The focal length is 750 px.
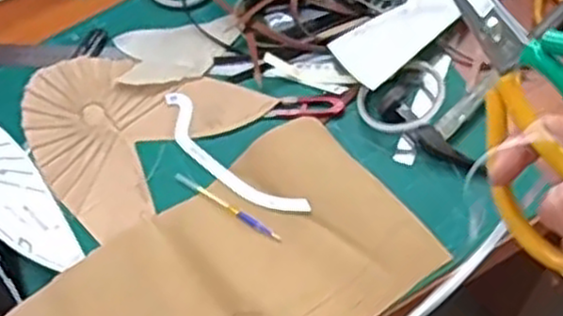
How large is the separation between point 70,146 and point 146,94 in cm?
9.0

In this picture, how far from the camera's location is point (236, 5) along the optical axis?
0.818 metres

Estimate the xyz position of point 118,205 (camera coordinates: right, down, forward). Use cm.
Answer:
(-15.5, 4.8, 75.2)

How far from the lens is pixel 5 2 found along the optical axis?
2.893 ft

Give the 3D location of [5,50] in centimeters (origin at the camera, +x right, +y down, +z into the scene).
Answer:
(-28.6, -11.0, 85.0)

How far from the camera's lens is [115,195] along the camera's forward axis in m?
0.757

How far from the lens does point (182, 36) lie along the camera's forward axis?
825 millimetres

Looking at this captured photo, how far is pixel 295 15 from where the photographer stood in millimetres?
794

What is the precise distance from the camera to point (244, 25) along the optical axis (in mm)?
809

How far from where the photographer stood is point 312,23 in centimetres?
80.0

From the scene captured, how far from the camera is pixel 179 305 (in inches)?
27.34

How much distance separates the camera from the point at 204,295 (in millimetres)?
694

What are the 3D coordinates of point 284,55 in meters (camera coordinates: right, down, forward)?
(0.006, -0.105, 0.803)
